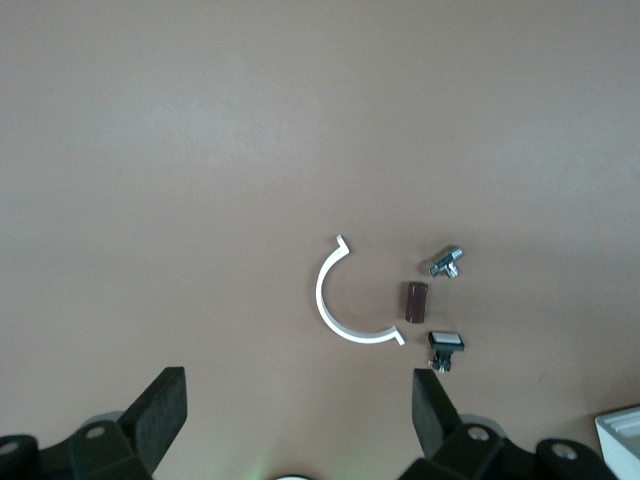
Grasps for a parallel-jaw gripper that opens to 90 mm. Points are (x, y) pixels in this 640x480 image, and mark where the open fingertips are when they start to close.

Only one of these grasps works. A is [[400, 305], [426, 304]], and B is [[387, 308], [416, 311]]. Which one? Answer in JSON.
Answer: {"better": "A", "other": "finger_hits_object"}

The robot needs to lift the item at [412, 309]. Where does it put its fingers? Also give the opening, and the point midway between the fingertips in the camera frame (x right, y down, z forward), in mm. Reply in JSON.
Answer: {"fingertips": [[400, 299], [429, 301]], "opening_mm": 47, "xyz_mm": [146, 89, 618]}

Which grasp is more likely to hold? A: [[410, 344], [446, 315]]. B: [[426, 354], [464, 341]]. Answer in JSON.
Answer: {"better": "B", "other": "slips"}

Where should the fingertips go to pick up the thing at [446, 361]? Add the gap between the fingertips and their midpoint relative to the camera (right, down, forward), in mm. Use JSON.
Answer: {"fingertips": [[416, 346], [470, 348]], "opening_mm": 87, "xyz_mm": [196, 168, 628]}

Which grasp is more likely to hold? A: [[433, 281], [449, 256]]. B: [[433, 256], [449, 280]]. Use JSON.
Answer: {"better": "B", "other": "finger_hits_object"}

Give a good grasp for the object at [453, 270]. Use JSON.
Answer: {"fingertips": [[436, 251], [458, 277]]}

